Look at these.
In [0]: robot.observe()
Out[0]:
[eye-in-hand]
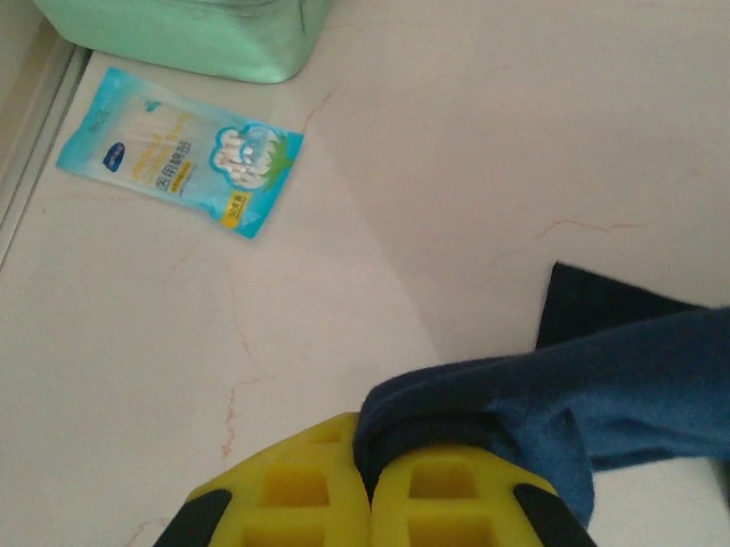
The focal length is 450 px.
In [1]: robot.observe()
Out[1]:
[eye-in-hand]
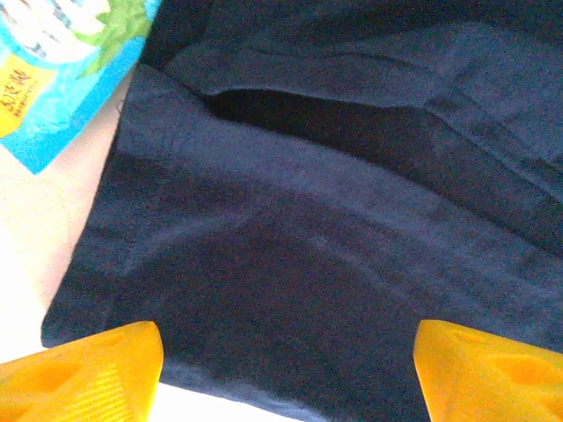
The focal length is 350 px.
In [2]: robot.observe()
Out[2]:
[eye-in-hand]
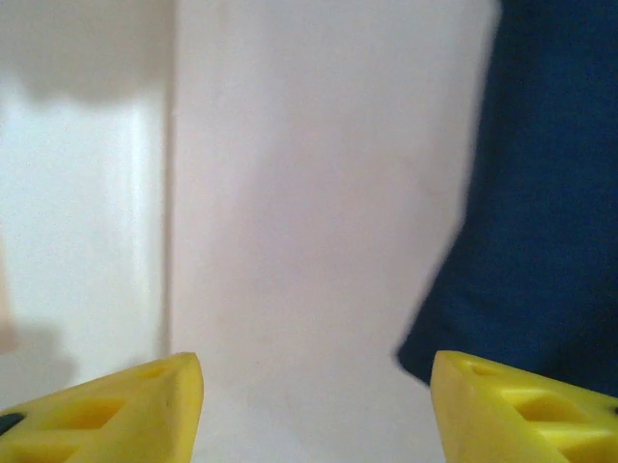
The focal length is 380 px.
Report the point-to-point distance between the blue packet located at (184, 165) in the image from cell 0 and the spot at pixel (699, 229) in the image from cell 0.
40.0 centimetres
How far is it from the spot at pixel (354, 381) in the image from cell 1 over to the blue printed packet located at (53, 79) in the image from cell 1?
18.7 centimetres
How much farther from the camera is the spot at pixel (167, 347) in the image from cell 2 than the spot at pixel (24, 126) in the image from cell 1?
24.4 centimetres
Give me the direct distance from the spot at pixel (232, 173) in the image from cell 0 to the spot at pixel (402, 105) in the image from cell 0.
14.8 centimetres
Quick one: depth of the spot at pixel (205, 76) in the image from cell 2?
28.3 centimetres
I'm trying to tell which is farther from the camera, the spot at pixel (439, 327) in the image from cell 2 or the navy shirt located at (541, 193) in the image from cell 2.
the spot at pixel (439, 327) in the image from cell 2
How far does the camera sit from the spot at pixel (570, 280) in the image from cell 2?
12.9 centimetres
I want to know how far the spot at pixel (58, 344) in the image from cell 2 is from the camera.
31.3 centimetres
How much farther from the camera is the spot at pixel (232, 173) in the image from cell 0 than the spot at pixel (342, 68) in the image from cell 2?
13.7 centimetres
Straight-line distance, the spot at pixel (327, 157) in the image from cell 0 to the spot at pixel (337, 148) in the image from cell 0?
1.1 centimetres
